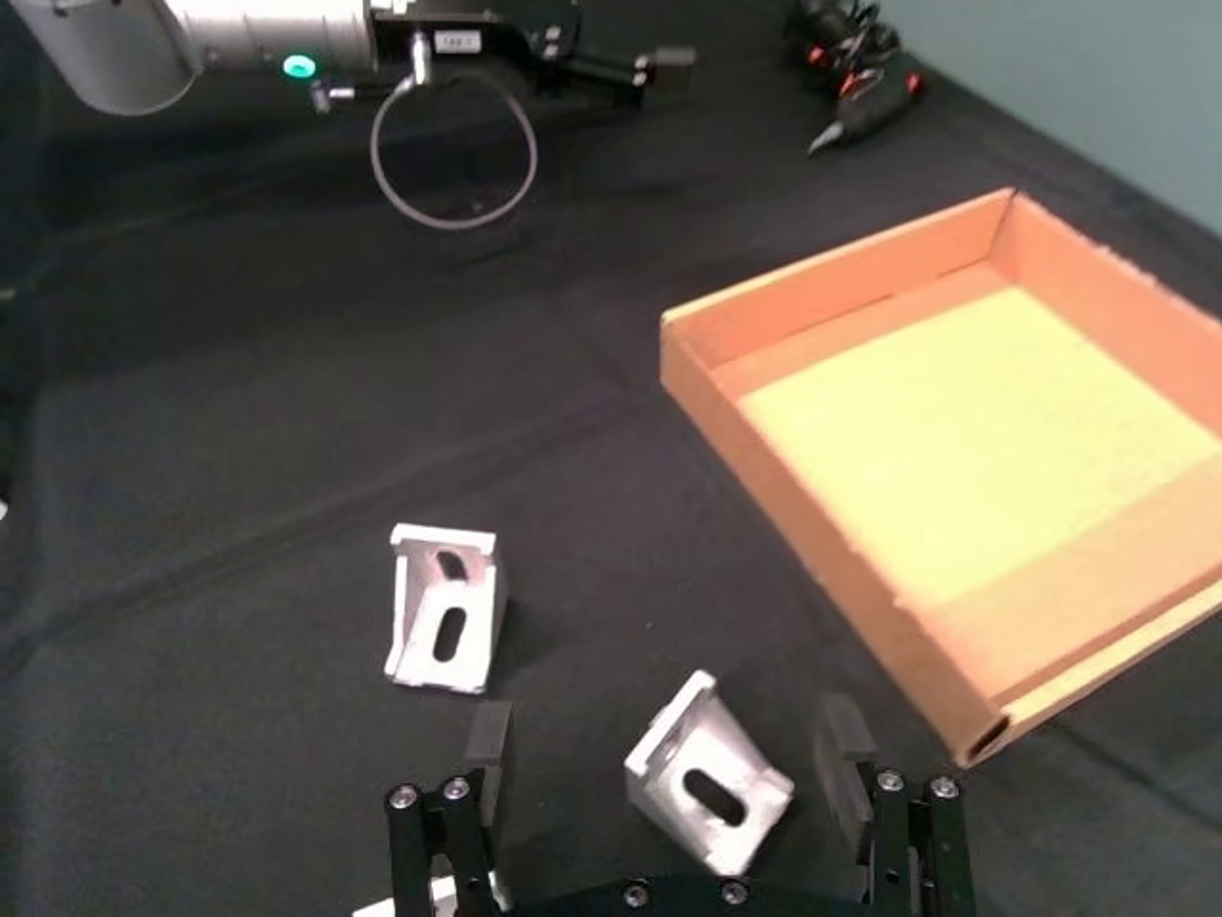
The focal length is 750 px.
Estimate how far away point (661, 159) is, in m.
0.472
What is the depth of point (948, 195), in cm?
44.4
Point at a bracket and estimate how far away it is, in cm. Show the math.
Pixel: (697, 774)
Endpoints: (668, 831), (747, 738)
Size in pixels = √((747 - 668)² + (831 - 738)²) = 122 px
Actual size ≈ 3.7 cm
Distance from the camera = focal length · actual size / size in pixels = 750 · 3.7 / 122 = 22.7 cm
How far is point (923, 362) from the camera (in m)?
0.356
